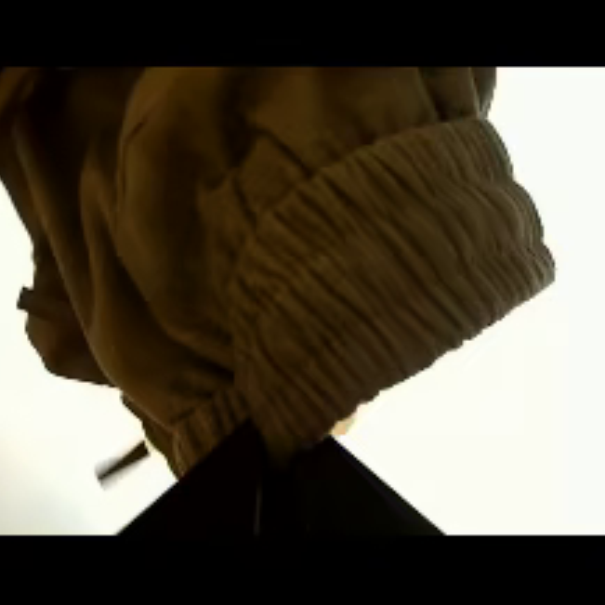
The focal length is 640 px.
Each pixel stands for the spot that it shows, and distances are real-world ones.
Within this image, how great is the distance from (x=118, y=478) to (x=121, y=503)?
0.053 feet

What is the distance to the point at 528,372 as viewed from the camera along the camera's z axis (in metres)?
0.30

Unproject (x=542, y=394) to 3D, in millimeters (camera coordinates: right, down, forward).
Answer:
(111, 43, 303)

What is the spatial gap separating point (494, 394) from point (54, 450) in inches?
10.27

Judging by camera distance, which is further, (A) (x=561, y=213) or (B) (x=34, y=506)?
(B) (x=34, y=506)

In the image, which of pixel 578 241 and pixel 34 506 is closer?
pixel 578 241

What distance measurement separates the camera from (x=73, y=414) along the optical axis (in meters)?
0.38

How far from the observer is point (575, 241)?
0.29 m

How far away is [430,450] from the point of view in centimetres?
32.1

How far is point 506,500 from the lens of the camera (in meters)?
0.32

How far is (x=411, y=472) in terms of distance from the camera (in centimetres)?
32.5

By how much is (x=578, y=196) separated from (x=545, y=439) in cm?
11.1

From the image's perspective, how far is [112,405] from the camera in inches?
14.55

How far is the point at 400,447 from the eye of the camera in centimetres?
32.5

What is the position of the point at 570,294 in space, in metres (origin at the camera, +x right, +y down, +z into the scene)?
(0.118, -0.003, 0.291)

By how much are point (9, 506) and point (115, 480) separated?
8.6cm

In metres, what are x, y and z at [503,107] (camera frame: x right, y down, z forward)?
(0.086, -0.084, 0.288)

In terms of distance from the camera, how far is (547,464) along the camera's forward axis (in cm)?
30.7

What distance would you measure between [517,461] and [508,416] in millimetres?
23

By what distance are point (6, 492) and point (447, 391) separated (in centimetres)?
28.7
